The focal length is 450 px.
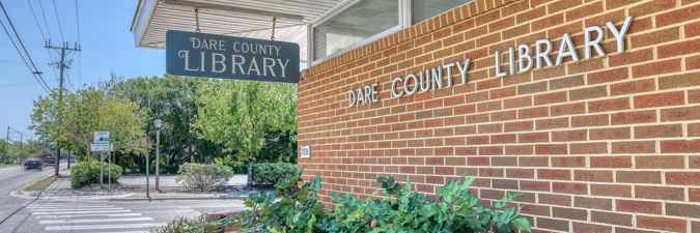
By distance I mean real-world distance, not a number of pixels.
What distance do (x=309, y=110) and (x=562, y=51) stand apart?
11.4ft

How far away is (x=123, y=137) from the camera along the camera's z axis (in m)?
24.6

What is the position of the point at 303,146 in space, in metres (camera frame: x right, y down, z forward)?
(-0.60, 0.39, 5.79)

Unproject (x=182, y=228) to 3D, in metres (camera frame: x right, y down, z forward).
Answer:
(-1.52, 1.01, 4.08)

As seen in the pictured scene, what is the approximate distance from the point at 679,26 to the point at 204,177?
20.6 meters

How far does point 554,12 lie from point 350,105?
2465 mm

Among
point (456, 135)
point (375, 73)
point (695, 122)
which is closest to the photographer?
point (695, 122)

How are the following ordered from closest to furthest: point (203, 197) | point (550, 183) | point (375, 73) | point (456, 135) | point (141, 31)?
point (550, 183) < point (456, 135) < point (375, 73) < point (141, 31) < point (203, 197)

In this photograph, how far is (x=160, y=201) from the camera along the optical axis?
17.2 meters

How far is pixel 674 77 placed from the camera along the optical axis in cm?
218

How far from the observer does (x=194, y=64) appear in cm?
471

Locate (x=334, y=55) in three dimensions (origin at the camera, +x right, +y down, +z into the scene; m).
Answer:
(-0.18, -0.72, 5.33)

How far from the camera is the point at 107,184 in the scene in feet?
74.2

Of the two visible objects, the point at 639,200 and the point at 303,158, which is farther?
the point at 303,158

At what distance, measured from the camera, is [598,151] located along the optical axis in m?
2.48

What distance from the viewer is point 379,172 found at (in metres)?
4.35

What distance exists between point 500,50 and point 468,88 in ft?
1.24

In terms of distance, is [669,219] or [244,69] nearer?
[669,219]

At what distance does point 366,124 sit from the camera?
4.55 meters

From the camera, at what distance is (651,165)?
225 cm

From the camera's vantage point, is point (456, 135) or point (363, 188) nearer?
point (456, 135)

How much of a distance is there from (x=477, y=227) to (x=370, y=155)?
237 cm

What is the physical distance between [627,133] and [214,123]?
2165cm
